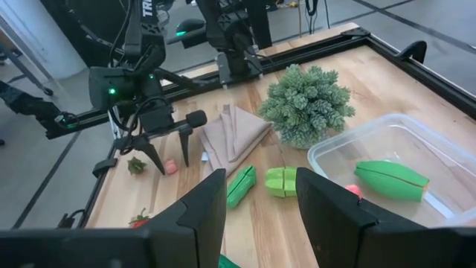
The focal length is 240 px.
Prompt: Suppose a robot drags the green pod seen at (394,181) a little to the right. Relative to the image, is that toward the centre or away from the centre?
Options: away from the centre | toward the centre
Response: away from the centre

Prompt: Gust hitting the green pod on its outward-facing side: would it move right or left in the photo?
Options: left | right
Response: left

